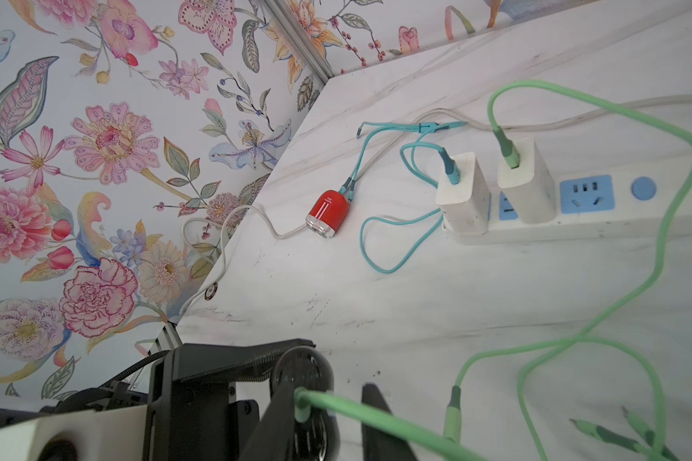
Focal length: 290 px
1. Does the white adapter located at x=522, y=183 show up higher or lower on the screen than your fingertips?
Higher
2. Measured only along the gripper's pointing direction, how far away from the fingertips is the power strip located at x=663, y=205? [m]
0.144 meters
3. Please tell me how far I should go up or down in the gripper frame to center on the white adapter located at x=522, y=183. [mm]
Up: 22 millimeters
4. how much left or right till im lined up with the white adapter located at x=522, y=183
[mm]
Right: 152 millimeters
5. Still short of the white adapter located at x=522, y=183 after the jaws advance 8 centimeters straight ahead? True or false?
True
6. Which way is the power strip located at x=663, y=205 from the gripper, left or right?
Right
